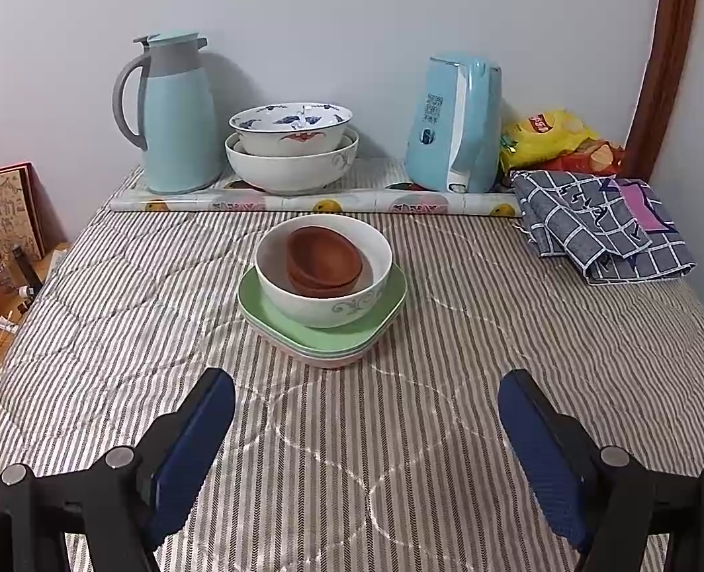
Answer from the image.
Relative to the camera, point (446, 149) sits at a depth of 53.0 centimeters.
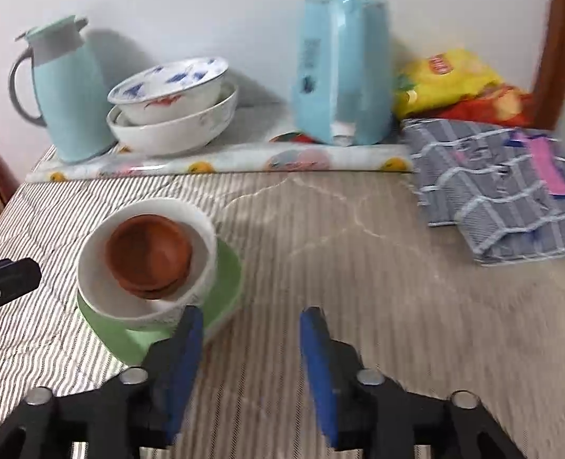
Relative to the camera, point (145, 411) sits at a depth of 6.4 centimeters.
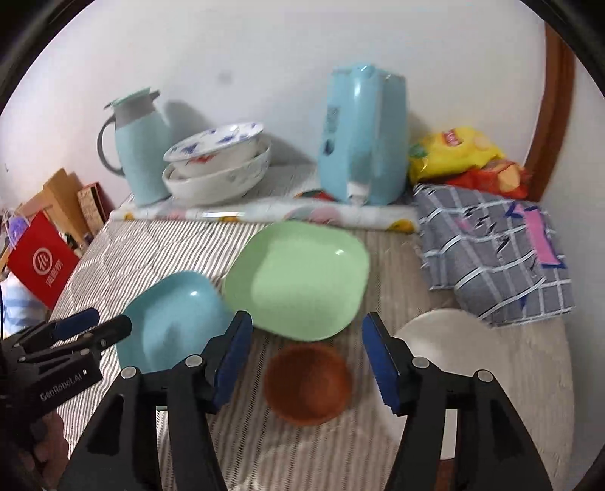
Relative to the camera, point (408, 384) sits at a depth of 6.6 centimeters.
